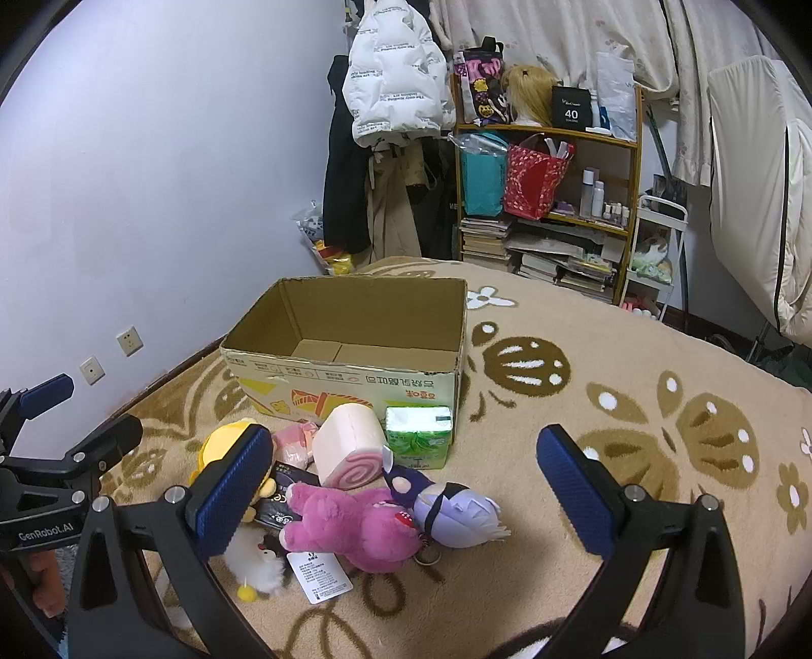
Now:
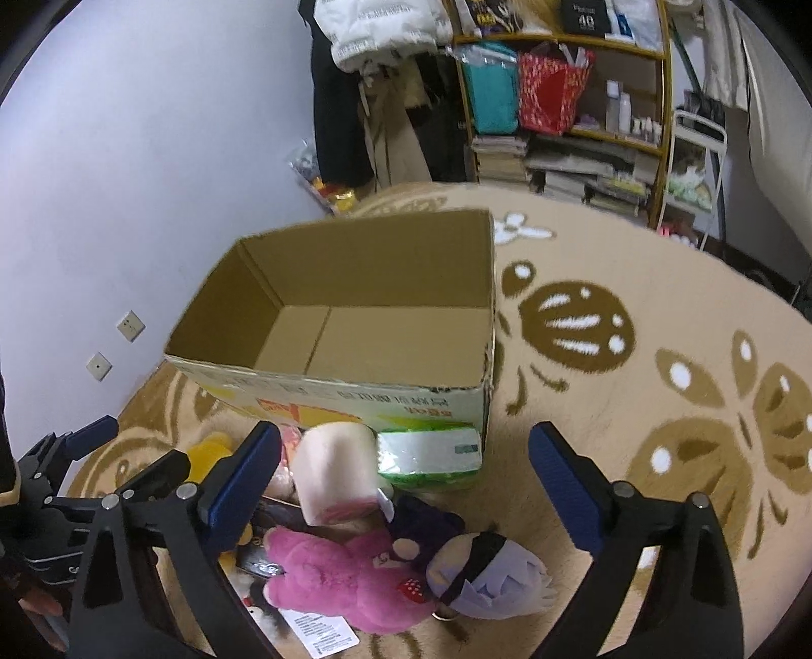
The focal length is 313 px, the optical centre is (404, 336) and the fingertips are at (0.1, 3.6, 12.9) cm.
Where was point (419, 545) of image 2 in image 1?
[411, 483]
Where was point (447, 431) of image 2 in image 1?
[431, 408]
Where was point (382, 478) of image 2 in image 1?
[385, 441]
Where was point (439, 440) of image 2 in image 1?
[426, 412]
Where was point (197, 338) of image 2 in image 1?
[243, 344]
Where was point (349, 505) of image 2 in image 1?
[359, 457]
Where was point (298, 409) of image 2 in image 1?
[325, 398]
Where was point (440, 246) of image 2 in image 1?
[430, 303]
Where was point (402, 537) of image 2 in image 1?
[399, 476]
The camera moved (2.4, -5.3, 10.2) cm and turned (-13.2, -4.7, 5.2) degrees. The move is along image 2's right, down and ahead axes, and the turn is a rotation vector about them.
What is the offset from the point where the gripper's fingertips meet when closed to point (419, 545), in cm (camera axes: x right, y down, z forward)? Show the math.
In image 1: (411, 483)
Lens distortion: too large to triangulate
Depth by eye ≈ 14.1 cm
Right of the camera ≈ 0.8 cm
Down from the camera ≈ 11.2 cm
From the fingertips = (right, down, depth) - fingertips = (0.8, 11.2, 14.1) - (0.1, 3.6, 12.9) = (0.7, 7.6, 1.2) cm
Would closing now pinch that exact spot? no
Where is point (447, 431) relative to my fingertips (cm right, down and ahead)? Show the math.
In image 1: (431, 408)
Lens distortion: small
With the camera's turn undone = (431, 408) rotated by (13.2, 4.7, -5.2) degrees = (459, 331)
Disparity in y = 331 - 431 = -100 px
Pixels from centre = 331 - 336 = -5 px
Depth = (focal length · move down - pixels from centre · move ahead) / disparity = (313 · (-5.3) - (-5) · 10.2) / (-100) = (-1658.9 - (-51)) / (-100) = -1607.9 / (-100) = 16.1 cm
Right of the camera ≈ 2.3 cm
Down from the camera ≈ 5.1 cm
From the fingertips = (right, down, depth) - fingertips = (2.3, 5.1, 16.1) - (0.1, 3.6, 12.9) = (2.2, 1.5, 3.2) cm
Would closing now pinch that exact spot? no
